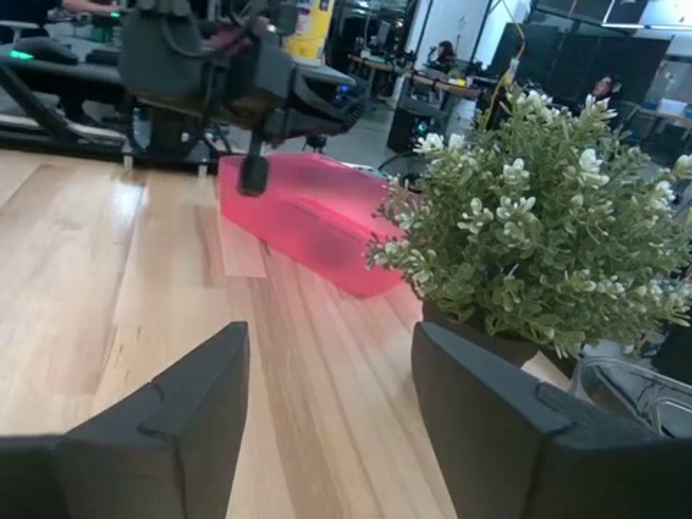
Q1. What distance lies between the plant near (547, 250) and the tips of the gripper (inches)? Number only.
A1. 6.7

